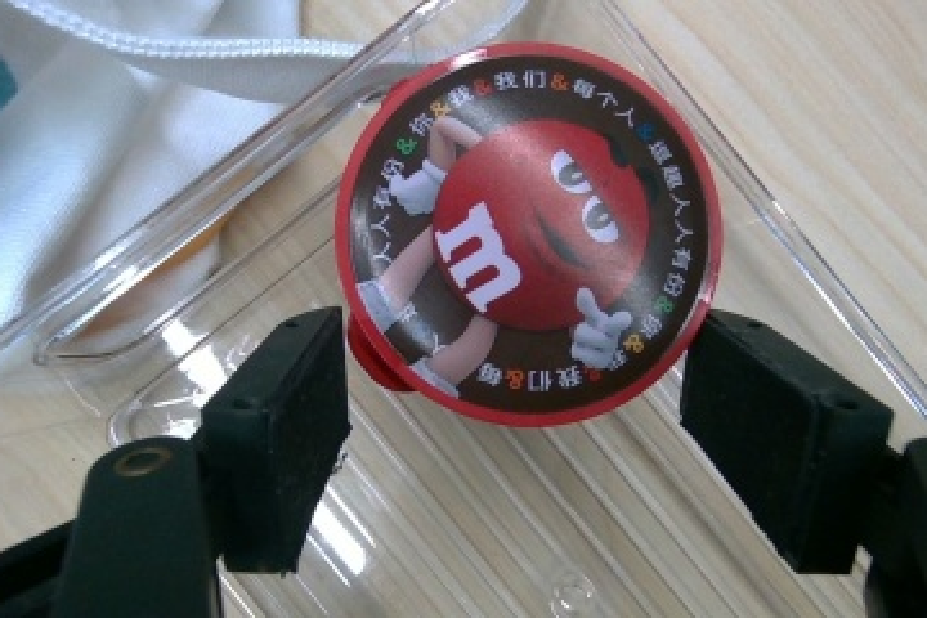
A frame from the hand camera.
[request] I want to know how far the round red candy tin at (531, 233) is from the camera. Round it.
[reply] roughly 8 cm
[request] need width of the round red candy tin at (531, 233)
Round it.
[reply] roughly 5 cm
